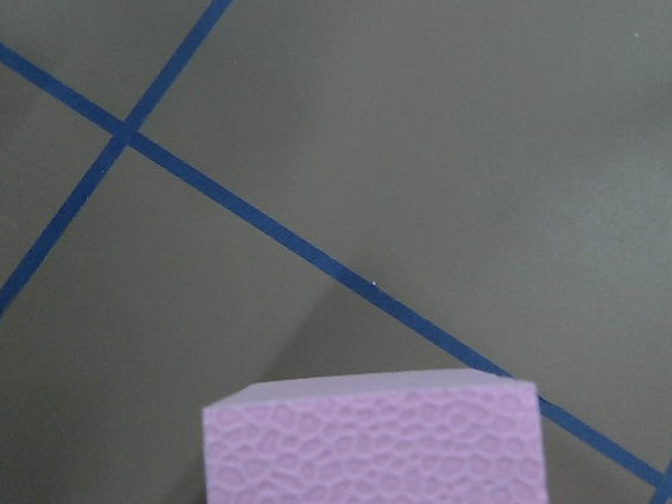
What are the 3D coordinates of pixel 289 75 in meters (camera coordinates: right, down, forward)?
(-0.029, -0.110, 0.378)

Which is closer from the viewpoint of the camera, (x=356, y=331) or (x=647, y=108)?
(x=356, y=331)

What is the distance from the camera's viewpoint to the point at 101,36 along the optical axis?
14.48 inches

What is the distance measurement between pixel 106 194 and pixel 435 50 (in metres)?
0.224

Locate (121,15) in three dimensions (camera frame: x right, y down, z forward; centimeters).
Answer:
(-13.2, -14.6, 37.0)

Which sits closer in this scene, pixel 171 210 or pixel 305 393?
pixel 305 393

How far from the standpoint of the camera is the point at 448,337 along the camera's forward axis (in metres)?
0.379

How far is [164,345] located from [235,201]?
0.314 feet

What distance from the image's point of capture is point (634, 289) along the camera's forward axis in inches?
15.49

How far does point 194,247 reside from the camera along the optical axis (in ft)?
1.201

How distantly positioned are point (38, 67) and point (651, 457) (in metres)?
0.449

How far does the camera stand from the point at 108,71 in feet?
1.204

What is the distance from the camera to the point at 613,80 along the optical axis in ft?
1.313

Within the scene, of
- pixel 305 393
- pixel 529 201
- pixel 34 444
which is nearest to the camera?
pixel 305 393

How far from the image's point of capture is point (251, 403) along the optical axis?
17.6 cm

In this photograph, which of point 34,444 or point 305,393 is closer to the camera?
point 305,393

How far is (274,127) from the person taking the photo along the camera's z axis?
375 mm

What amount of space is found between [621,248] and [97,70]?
1.139 ft

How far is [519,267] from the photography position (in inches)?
15.22

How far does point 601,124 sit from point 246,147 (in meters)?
0.231

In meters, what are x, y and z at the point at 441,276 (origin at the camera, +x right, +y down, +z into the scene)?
(0.066, 0.015, 0.381)

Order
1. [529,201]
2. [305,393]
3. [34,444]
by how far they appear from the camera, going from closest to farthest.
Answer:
[305,393]
[34,444]
[529,201]

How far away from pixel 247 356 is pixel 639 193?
0.272 metres
